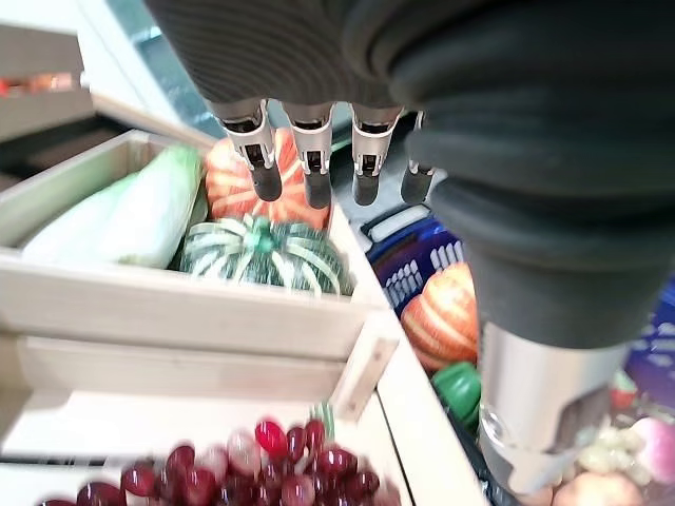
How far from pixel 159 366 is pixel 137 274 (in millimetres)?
85

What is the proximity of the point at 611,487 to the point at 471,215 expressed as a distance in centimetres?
44.1

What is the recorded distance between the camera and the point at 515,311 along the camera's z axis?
0.065m

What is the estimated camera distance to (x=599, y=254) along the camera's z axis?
5.1 centimetres

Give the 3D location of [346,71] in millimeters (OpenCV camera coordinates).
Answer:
(1, -41, 67)

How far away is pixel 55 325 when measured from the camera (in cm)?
27.6

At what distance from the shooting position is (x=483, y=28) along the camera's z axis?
4.3cm

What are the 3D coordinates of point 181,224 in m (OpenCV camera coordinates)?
(-0.176, -0.054, 0.360)

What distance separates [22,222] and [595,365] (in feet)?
1.274

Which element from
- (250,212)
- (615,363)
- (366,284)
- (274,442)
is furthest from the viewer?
(250,212)

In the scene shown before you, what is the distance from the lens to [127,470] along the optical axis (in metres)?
0.215

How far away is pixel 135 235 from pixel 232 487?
0.235 metres

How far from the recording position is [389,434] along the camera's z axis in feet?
0.956

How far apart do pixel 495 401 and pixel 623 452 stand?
16.60 inches

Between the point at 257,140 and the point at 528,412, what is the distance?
0.408 ft

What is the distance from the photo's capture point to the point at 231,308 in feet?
1.004

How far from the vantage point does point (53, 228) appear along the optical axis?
0.949 ft

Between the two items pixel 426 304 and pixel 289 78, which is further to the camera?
pixel 426 304

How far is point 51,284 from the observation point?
0.259 meters

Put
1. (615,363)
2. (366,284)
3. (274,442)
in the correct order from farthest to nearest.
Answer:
(366,284) → (274,442) → (615,363)

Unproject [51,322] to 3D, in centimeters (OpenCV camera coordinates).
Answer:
(-24.1, 4.0, 27.3)

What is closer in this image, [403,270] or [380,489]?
[380,489]

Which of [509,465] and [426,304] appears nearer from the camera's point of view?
[509,465]
